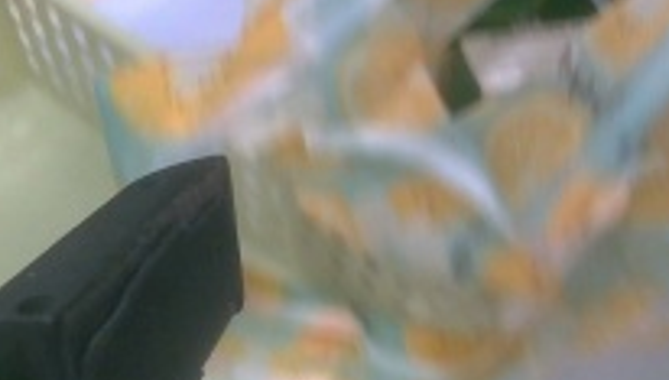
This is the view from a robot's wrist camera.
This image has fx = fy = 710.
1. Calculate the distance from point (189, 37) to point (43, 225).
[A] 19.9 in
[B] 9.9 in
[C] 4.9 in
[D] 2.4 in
C
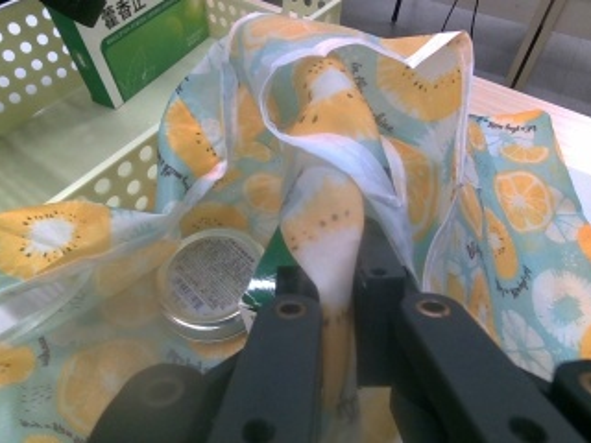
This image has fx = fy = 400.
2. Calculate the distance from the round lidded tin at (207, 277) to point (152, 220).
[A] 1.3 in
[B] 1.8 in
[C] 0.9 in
B
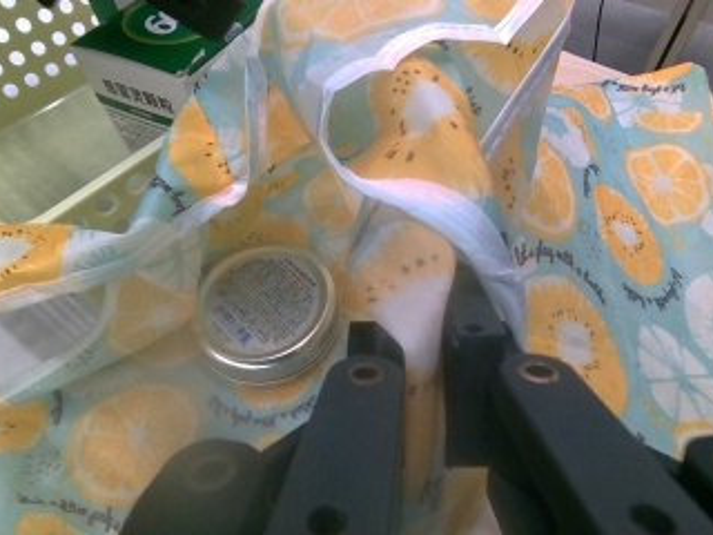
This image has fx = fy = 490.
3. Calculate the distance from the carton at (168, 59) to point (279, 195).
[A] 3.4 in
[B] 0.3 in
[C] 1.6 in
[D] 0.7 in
A
